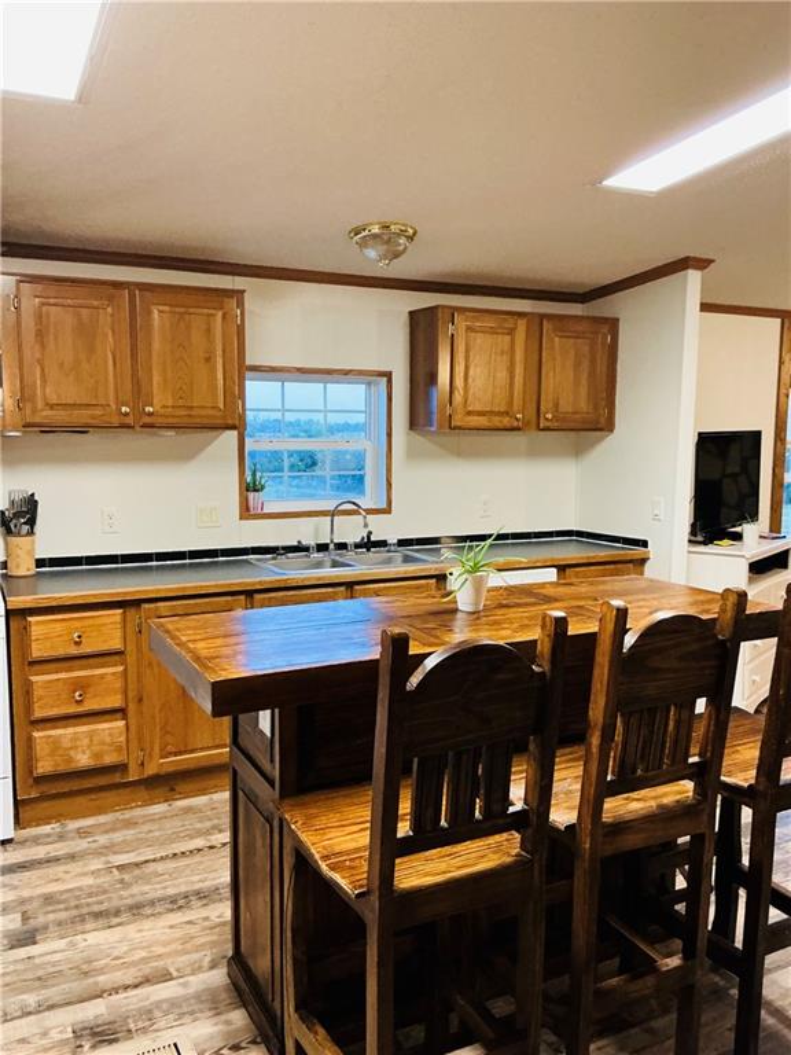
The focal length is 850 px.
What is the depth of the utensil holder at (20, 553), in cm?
361.3
